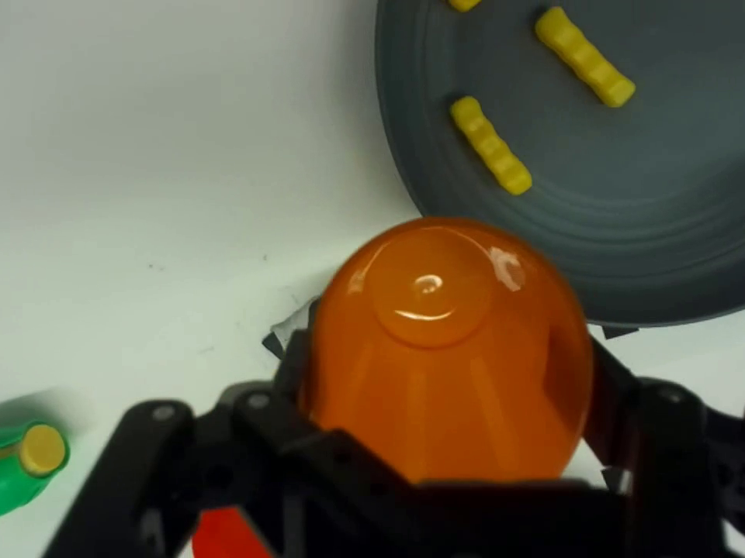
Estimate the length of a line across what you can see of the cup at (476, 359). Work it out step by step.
Actual span ~ 7.1 cm
Edges: (313, 324), (592, 384)
Span in the image = sqrt((592 - 313)**2 + (384 - 324)**2) = 285 px
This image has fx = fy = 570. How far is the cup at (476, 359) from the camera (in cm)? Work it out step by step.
Depth = focal length * actual span / span in the image = 570 * 7.1 / 285 = 14.2 cm
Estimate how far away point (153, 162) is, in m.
0.28
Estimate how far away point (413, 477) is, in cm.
15.2
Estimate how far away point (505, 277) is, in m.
0.15
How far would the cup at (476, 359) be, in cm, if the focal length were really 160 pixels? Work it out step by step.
Depth = focal length * actual span / span in the image = 160 * 7.1 / 285 = 4.0 cm
